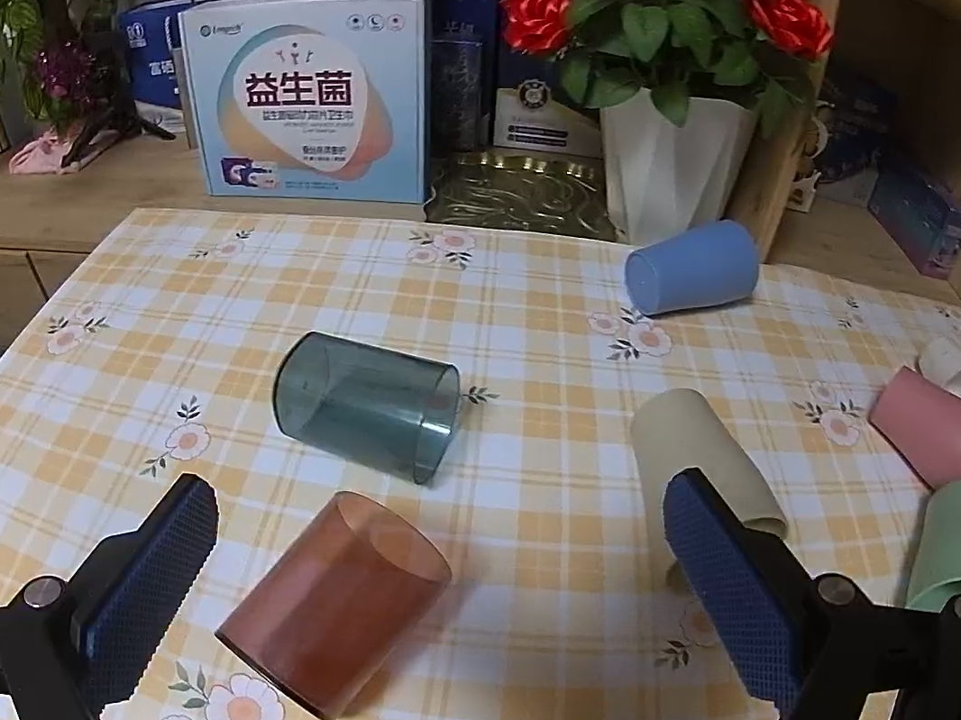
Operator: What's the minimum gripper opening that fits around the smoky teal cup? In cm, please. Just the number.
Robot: 6.8
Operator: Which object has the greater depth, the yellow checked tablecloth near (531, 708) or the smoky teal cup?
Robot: smoky teal cup
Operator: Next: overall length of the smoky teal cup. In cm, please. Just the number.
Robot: 11.3
